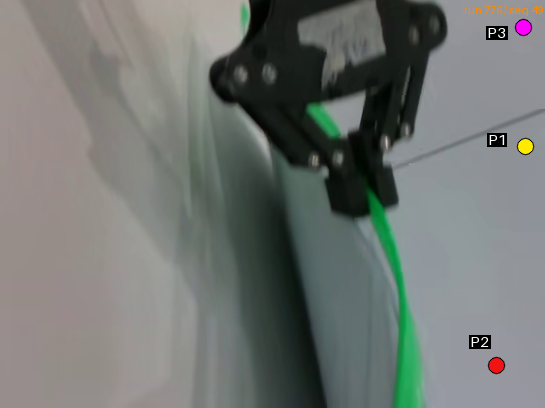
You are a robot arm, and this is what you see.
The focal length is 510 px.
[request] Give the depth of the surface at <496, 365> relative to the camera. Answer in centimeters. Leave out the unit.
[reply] 48.1
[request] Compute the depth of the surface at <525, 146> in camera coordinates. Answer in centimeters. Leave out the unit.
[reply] 51.9
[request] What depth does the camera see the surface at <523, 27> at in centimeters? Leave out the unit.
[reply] 52.4
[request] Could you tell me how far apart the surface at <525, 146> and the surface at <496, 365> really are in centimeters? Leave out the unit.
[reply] 21.6
